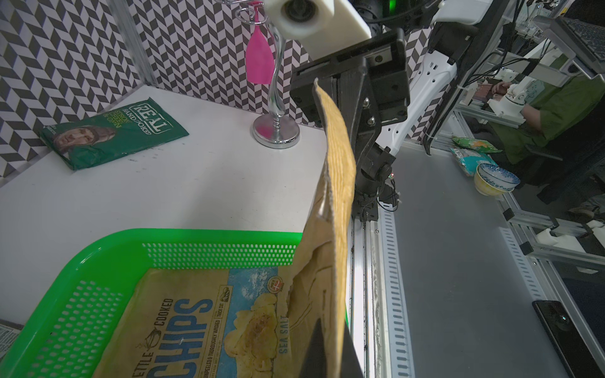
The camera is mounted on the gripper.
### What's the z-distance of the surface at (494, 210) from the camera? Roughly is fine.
Approx. 64 cm

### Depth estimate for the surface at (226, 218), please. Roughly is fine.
Approx. 46 cm

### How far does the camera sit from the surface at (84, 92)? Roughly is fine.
Approx. 54 cm

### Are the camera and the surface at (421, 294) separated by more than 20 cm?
Yes

